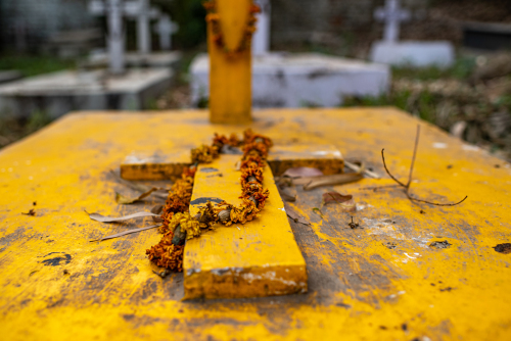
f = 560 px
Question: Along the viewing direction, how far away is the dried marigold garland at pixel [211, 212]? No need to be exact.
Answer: That's 0.76 metres.

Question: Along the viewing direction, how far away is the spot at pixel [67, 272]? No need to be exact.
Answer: That's 0.73 metres.

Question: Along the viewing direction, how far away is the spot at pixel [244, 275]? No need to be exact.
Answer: That's 0.68 metres.

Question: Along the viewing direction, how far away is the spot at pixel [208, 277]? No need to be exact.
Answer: That's 0.68 metres.

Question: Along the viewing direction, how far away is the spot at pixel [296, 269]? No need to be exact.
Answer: That's 0.69 metres.

